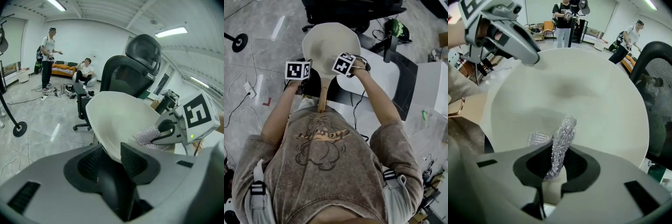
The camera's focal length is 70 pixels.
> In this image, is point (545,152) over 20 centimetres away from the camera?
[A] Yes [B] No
[B]
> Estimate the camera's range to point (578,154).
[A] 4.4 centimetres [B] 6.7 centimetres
[B]
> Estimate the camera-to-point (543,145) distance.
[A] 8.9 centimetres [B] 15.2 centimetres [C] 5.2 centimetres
[A]
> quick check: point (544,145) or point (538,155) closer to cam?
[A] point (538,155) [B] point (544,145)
[A]
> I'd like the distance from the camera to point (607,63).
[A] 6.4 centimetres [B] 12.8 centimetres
[B]
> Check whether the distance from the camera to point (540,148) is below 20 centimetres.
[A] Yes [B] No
[A]
